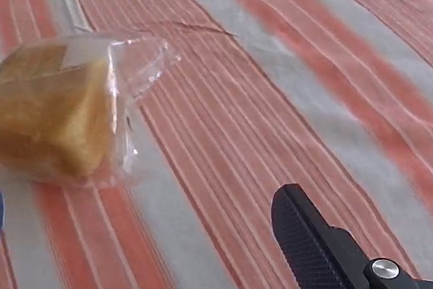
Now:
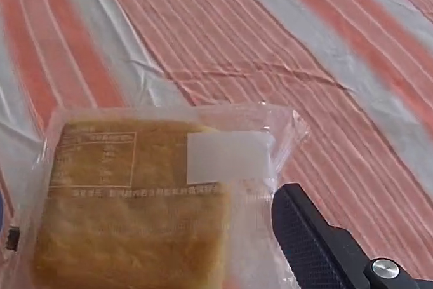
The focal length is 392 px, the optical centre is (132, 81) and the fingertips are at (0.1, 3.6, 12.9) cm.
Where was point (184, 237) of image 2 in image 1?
[54, 98]
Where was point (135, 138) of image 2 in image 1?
[42, 52]
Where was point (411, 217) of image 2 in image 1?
[277, 126]
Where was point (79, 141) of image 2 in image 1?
[13, 58]
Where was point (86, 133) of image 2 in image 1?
[18, 54]
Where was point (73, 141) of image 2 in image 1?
[10, 59]
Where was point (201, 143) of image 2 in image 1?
[77, 50]
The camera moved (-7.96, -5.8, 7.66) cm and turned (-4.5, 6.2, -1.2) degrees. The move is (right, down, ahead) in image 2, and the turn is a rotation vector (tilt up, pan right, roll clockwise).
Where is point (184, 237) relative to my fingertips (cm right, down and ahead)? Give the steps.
In image 1: (54, 98)
Lens distortion: large, but it mostly cancels out here
Without the rotation = (54, 98) rotated by (4.5, -6.2, 1.2) degrees = (9, 65)
Parallax in x = 9 - 184 = -175 px
Pixels from centre = 9 - 132 = -123 px
Depth = (focal length * move right - pixels from centre * move ahead) / parallax = (392 * (-7.96) - (-123) * 7.66) / (-175) = (-3120.32 - (-942.18)) / (-175) = -2178.14 / (-175) = 12.4 cm
Right of the camera: about 1.8 cm
Down from the camera: about 5.3 cm
Offset = (right, down, depth) - fingertips = (1.8, 5.3, 12.4) - (0.1, 3.6, 12.9) = (1.7, 1.7, -0.5) cm
Would the fingertips close on that exact spot? maybe
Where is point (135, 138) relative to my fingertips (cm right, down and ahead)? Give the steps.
In image 1: (42, 52)
Lens distortion: small
Without the rotation = (42, 52) rotated by (4.5, -6.2, 1.2) degrees = (-4, 17)
Parallax in x = -4 - 135 = -139 px
Pixels from centre = -4 - 132 = -136 px
Depth = (focal length * move right - pixels from centre * move ahead) / parallax = (392 * (-7.96) - (-136) * 7.66) / (-139) = (-3120.32 - (-1041.76)) / (-139) = -2078.56 / (-139) = 15.0 cm
Right of the camera = (x - centre x) * depth / focal length = (135 - 132) * 15.0 / 392 = 0.1 cm
Down from the camera = (y - centre y) * depth / focal length = (138 - 81) * 15.0 / 392 = 2.2 cm
Offset = (right, down, depth) - fingertips = (0.1, 2.2, 15.0) - (0.1, 3.6, 12.9) = (0.0, -1.4, 2.1) cm
Would the fingertips close on that exact spot? no
